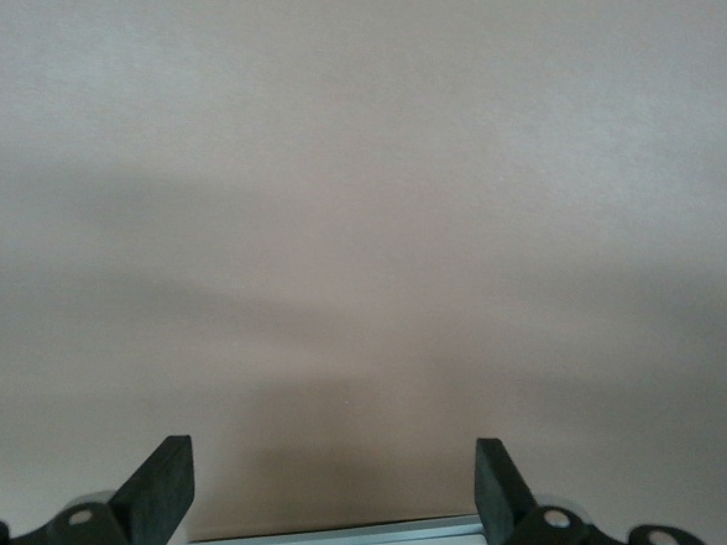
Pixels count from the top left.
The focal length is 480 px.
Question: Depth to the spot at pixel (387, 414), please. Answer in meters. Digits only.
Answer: 0.375

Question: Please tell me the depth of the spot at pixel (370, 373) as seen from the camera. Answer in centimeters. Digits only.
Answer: 36.8

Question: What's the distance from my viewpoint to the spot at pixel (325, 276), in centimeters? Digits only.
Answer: 35.3

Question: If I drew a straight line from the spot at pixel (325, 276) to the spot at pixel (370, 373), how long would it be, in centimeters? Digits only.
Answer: 8.4

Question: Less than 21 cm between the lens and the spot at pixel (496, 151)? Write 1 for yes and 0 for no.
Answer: 0

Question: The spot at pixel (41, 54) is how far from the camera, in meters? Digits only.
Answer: 0.329

